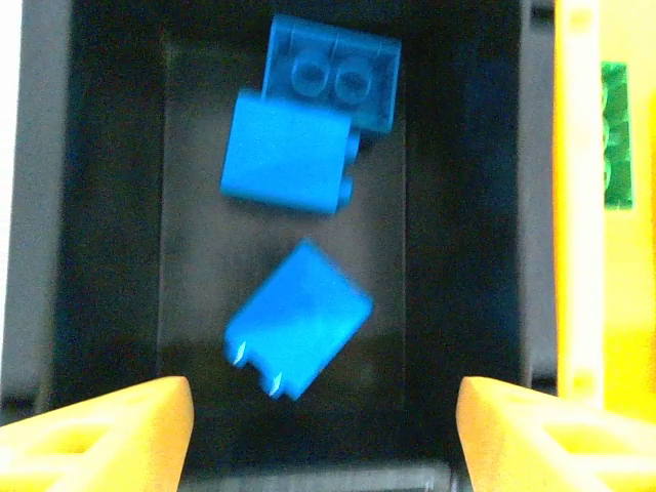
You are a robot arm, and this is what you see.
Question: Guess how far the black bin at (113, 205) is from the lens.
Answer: ~0.115m.

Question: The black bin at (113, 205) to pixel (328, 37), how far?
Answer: ~0.095m.

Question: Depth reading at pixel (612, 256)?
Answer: ~0.183m.

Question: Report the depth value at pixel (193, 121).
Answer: ~0.159m.

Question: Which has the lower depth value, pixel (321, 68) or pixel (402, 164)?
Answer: Pixel (321, 68).

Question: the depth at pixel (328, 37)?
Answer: ~0.146m.

